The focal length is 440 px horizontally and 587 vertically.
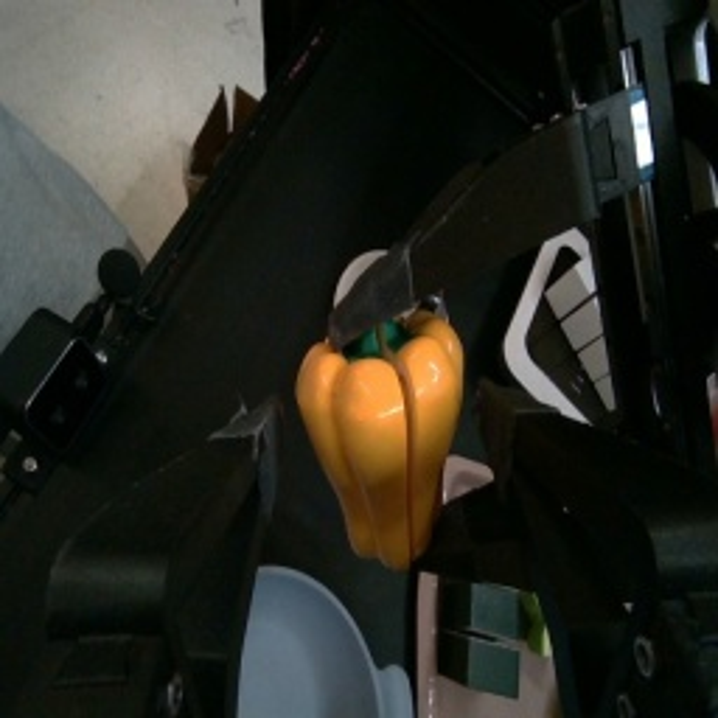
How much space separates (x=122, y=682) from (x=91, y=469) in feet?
0.740

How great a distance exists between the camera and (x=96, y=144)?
1.079 metres

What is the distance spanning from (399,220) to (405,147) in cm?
6.6

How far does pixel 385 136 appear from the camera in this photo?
41.2cm

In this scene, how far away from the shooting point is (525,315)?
1.166 ft

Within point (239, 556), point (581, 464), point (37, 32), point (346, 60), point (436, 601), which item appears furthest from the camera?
point (37, 32)

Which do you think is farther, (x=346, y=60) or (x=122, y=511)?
(x=346, y=60)

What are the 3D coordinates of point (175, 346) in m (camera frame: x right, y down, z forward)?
(-0.123, -0.005, 0.291)

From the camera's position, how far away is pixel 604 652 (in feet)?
0.327

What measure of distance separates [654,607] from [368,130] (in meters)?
0.387

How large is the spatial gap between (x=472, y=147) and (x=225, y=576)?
1.356 ft

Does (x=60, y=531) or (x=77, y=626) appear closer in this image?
(x=77, y=626)

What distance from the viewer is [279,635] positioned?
0.253m

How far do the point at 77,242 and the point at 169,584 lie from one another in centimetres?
45.1

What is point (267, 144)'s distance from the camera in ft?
1.207

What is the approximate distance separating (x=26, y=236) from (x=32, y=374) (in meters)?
0.257

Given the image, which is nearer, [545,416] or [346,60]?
[545,416]

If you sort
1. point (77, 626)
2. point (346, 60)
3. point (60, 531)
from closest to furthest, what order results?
point (77, 626) → point (60, 531) → point (346, 60)

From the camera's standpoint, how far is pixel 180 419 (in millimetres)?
279

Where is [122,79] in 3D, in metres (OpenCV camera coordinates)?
(-0.632, -0.548, 1.151)

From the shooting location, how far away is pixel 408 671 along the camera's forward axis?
0.916 feet

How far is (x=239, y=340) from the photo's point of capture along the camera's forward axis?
0.307 metres

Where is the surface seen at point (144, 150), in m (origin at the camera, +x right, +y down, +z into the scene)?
(-0.554, -0.396, 1.117)
